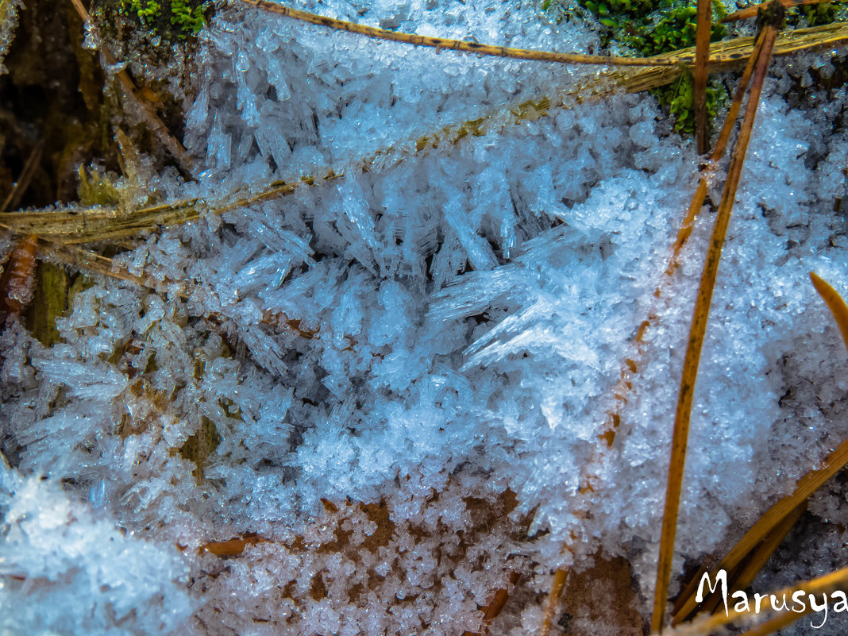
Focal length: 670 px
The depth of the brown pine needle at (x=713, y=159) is 6cm.
